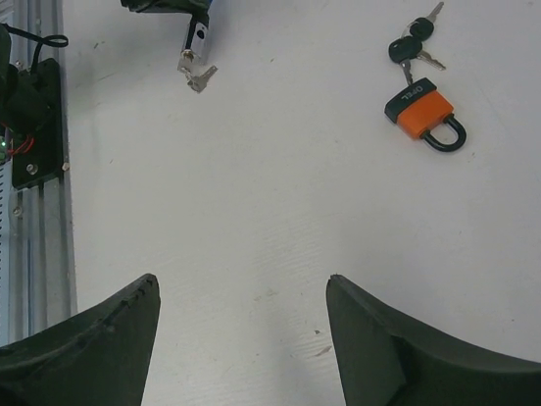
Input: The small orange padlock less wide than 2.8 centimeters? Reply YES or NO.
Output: NO.
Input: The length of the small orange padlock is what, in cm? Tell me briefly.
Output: 7.2 centimeters or so.
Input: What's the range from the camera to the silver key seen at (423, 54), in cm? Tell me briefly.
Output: Maybe 37.8 centimeters.
